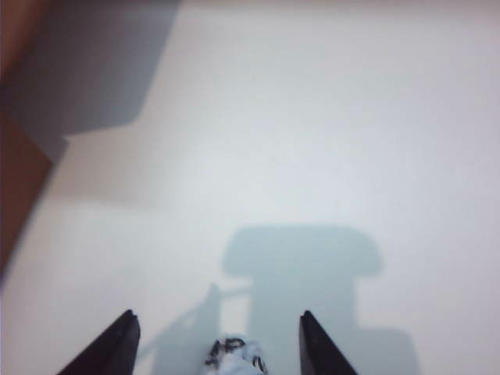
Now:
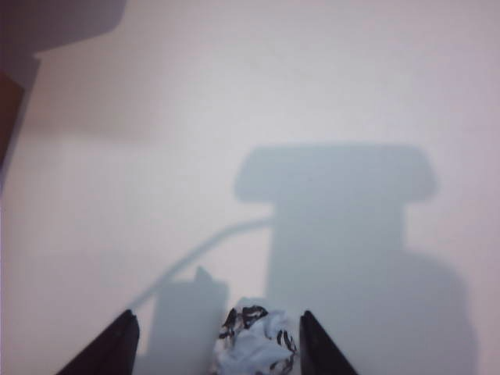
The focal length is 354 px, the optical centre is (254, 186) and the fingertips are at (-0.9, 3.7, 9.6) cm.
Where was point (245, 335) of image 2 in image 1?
[228, 357]
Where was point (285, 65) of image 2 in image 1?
[267, 157]
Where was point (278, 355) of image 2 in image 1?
[253, 374]
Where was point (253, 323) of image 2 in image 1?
[233, 351]
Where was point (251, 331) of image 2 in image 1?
[232, 355]
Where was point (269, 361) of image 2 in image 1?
out of view
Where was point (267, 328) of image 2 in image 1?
[245, 354]
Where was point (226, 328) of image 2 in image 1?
[211, 356]
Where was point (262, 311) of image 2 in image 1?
[241, 342]
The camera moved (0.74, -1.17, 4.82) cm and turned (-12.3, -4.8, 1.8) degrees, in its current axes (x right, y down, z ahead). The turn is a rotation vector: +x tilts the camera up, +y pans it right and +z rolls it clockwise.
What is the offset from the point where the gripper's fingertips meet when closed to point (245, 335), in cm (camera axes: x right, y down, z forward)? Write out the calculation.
Same point in image 1: (228, 357)
Lens distortion: small
Without the rotation = (228, 357) rotated by (12.3, 4.8, -1.8) degrees = (262, 271)
Parallax in y = 271 − 335 = -64 px
Pixels from centre = 271 − 186 = 85 px
Depth = (focal length × move down − pixels from centre × move ahead) / parallax = (354 × (-1.17) − 85 × 4.82) / (-64) = (-414.18 − 409.7) / (-64) = -823.88 / (-64) = 12.9 cm
Right of the camera = (x − centre x) × depth / focal length = (245 − 254) × 12.9 / 354 = -0.3 cm
Down from the camera = (y − centre y) × depth / focal length = (335 − 186) × 12.9 / 354 = 5.4 cm
Offset = (right, down, depth) − fingertips = (-0.3, 5.4, 12.9) − (-0.9, 3.7, 9.6) = (0.6, 1.7, 3.3) cm
Between the fingers? no
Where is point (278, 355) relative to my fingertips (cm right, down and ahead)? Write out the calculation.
Same point in image 1: (253, 374)
Lens distortion: small
Without the rotation = (253, 374) rotated by (12.3, 4.8, -1.8) degrees = (286, 285)
Parallax in y = 285 − 355 = -70 px
Pixels from centre = 285 − 186 = 99 px
Depth = (focal length × move down − pixels from centre × move ahead) / parallax = (354 × (-1.17) − 99 × 4.82) / (-70) = (-414.18 − 477.18) / (-70) = -891.36 / (-70) = 12.7 cm
Right of the camera = (x − centre x) × depth / focal length = (278 − 254) × 12.7 / 354 = 0.9 cm
Down from the camera = (y − centre y) × depth / focal length = (355 − 186) × 12.7 / 354 = 6.1 cm
Offset = (right, down, depth) − fingertips = (0.9, 6.1, 12.7) − (-0.9, 3.7, 9.6) = (1.8, 2.4, 3.1) cm
Between the fingers? no
